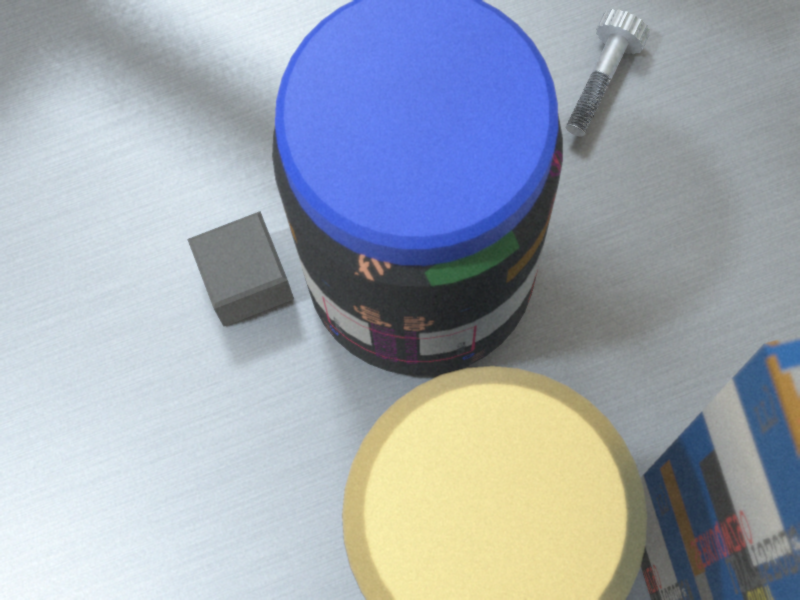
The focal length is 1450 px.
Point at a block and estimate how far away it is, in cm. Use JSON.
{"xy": [240, 269], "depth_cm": 38.0}
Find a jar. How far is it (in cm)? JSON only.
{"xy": [418, 177], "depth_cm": 28.9}
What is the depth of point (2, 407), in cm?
39.3
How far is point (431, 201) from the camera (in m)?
0.287
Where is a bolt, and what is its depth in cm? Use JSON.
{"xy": [617, 42], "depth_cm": 40.7}
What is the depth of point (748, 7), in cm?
42.0
